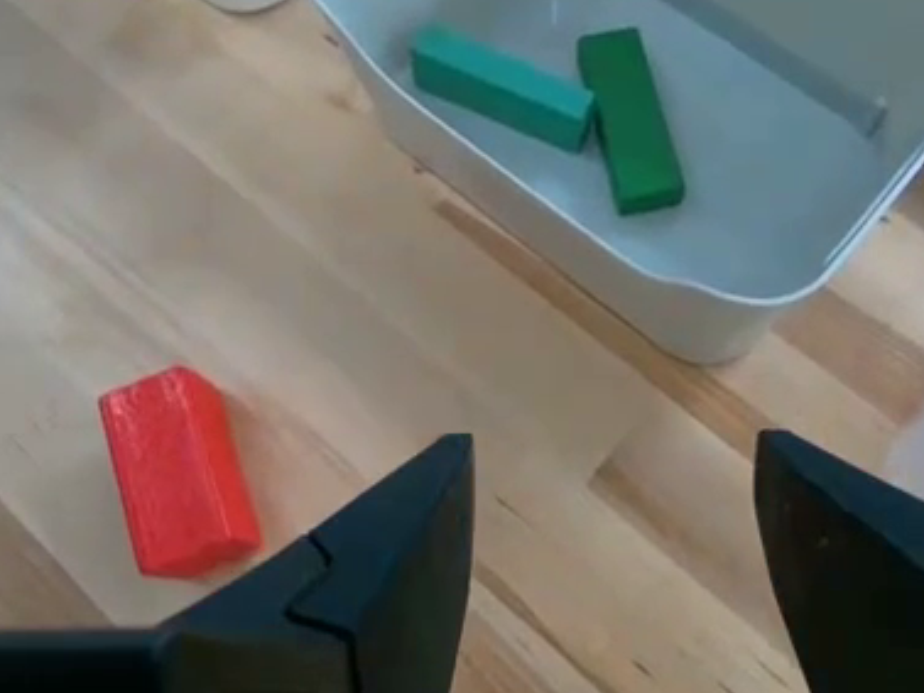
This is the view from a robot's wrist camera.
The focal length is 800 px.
1. If you convert top-origin pixel y to y-up coordinates using y' = height - y, which has the smaller y', the green bar at (613, 57) or the red block at (194, 530)?
the red block
2. To swap the places of the red block at (194, 530) and the green bar at (613, 57), which way in the image must the red block at (194, 530) move, right or left?
right
3. In standard image coordinates, is the x value of the red block at (194, 530) greater than half the image width?
no
4. To get the green bar at (613, 57) out of the picture by the shortest sideways route, do I slide it right or left?
right
5. After rotating the image 180 degrees, would the red block at (194, 530) be shown lower than the green bar at (613, 57)?
no
